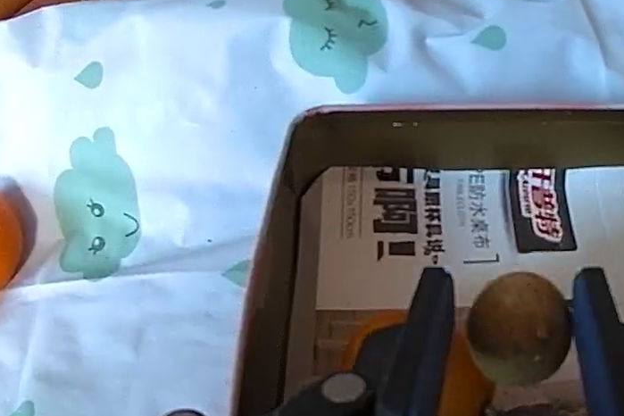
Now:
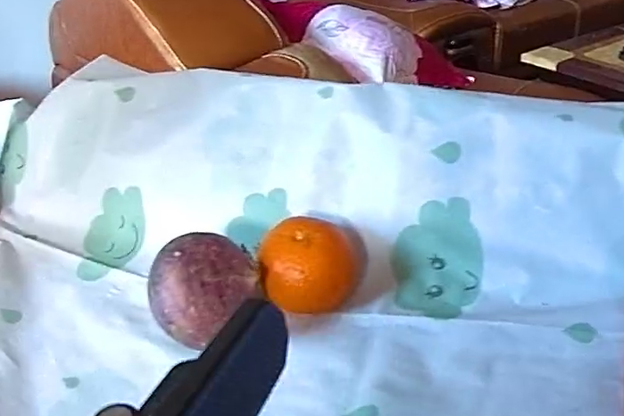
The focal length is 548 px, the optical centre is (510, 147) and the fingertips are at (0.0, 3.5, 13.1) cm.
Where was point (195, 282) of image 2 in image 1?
out of view
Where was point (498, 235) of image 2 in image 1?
[149, 164]
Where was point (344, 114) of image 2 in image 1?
[0, 57]
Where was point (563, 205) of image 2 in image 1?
[213, 114]
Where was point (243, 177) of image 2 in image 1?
out of view
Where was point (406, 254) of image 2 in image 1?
[67, 206]
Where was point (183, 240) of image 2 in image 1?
out of view
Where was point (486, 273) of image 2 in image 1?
[144, 213]
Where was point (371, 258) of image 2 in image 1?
[39, 217]
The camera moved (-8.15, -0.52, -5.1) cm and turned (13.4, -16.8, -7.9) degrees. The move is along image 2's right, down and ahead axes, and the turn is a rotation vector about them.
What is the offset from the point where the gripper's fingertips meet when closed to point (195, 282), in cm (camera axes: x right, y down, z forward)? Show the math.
In image 1: out of view, so can't triangulate
Estimated depth ≈ 18.3 cm
Right of the camera ≈ -12.3 cm
Down from the camera ≈ 5.2 cm
Offset = (right, down, depth) − fingertips = (-12.3, 5.2, 18.3) − (0.0, 3.5, 13.1) = (-12.3, 1.7, 5.2) cm
If I closed now, would that point be between the fingertips? no
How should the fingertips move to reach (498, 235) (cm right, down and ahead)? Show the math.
In image 1: (149, 164)
Lens distortion: too large to triangulate
Estimated depth ≈ 26.1 cm
Right of the camera = (x − centre x) × depth / focal length = (498 − 510) × 26.1 / 548 = -0.6 cm
Down from the camera = (y − centre y) × depth / focal length = (235 − 147) × 26.1 / 548 = 4.2 cm
Offset = (right, down, depth) − fingertips = (-0.6, 4.2, 26.1) − (0.0, 3.5, 13.1) = (-0.6, 0.7, 13.0) cm
If I closed now, would that point be between the fingertips? no
